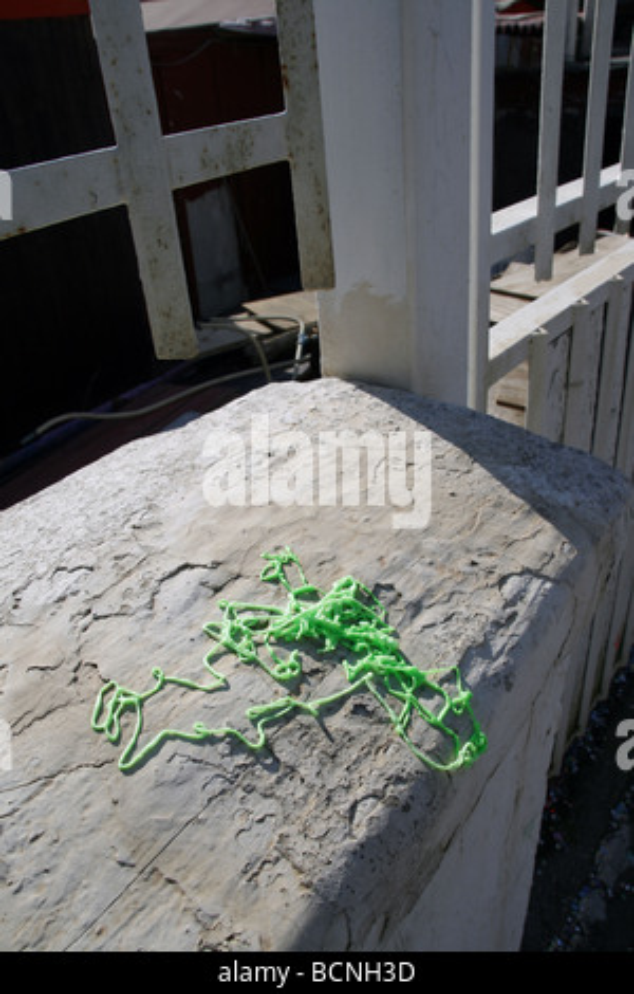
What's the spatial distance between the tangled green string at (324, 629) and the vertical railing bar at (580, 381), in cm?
Around 66.4 centimetres, point to point.
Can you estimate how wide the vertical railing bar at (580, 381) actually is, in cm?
3.3 centimetres or so.
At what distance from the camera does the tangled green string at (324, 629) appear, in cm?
Its depth is about 79.6 centimetres.
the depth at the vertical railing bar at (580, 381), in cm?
Around 132.5 centimetres.
